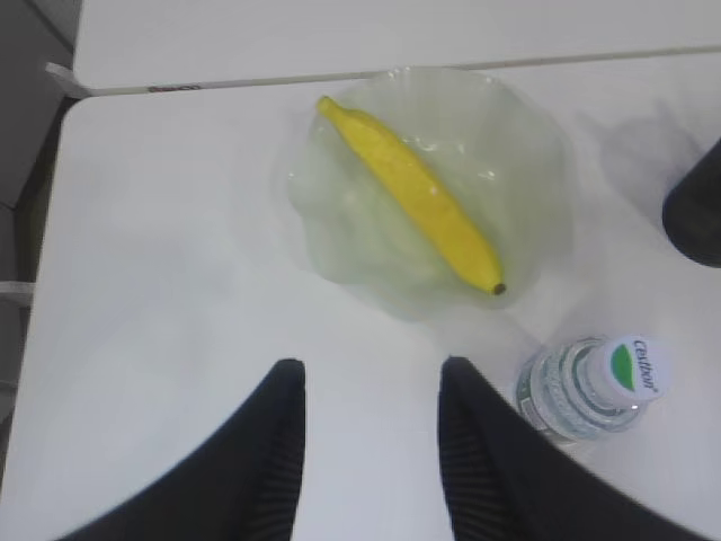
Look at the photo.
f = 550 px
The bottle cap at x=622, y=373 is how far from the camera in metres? 0.255
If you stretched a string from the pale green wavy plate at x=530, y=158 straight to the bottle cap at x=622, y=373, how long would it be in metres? 0.238
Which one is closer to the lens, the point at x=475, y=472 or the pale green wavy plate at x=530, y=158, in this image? point at x=475, y=472
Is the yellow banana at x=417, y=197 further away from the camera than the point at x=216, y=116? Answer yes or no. no
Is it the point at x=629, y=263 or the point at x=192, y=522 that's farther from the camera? point at x=629, y=263
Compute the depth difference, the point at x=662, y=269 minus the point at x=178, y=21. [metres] -0.126
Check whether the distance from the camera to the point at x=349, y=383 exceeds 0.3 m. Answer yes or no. yes
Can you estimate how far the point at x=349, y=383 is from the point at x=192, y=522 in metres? 0.376
